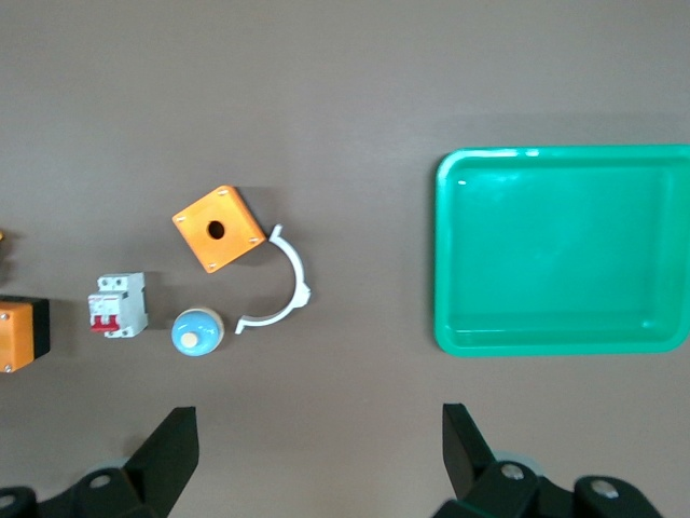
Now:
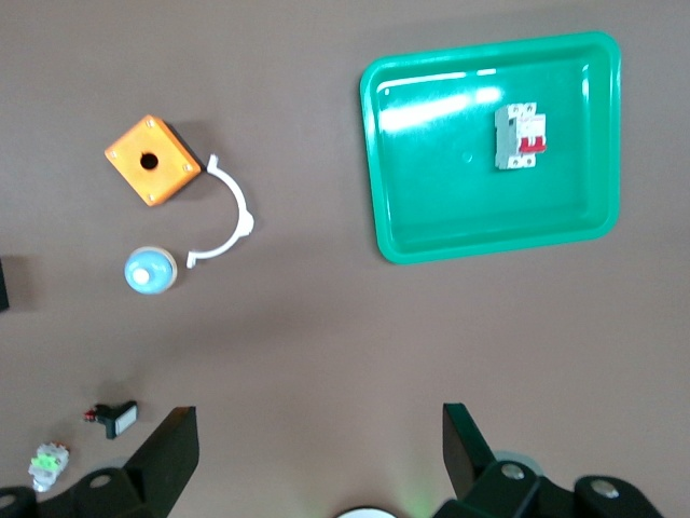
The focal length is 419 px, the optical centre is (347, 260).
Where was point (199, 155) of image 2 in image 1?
[263, 223]
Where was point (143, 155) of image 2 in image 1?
[211, 223]
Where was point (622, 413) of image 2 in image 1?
out of view
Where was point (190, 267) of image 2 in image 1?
[238, 333]
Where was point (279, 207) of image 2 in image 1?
[337, 283]
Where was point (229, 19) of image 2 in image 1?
[312, 93]
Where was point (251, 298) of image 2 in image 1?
[296, 370]
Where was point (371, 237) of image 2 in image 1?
[427, 323]
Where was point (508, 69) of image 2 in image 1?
[590, 171]
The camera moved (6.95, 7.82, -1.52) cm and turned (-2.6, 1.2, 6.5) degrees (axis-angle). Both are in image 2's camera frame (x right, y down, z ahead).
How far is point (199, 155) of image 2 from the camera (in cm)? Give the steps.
Match in image 1: (263, 223)
Lens distortion: small
With the camera's turn undone = (263, 223) rotated by (2.6, -1.2, -6.5) degrees = (249, 214)
Parallax in y = 214 - 155 = 59 px
Pixels from centre = 214 - 260 = -46 px
Depth = (focal length * move down - pixels from centre * move ahead) / parallax = (419 * 7.82 - (-46) * (-1.52)) / 59 = (3276.58 - 69.92) / 59 = 3206.66 / 59 = 54.4 cm
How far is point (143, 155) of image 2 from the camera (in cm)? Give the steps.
Match in image 1: (211, 223)
Lens distortion: small
With the camera's turn undone = (211, 223) rotated by (2.6, -1.2, -6.5) degrees = (196, 220)
Parallax in y = 220 - 155 = 65 px
Pixels from centre = 220 - 260 = -40 px
Depth = (focal length * move down - pixels from centre * move ahead) / parallax = (419 * 7.82 - (-40) * (-1.52)) / 65 = (3276.58 - 60.8) / 65 = 3215.78 / 65 = 49.5 cm
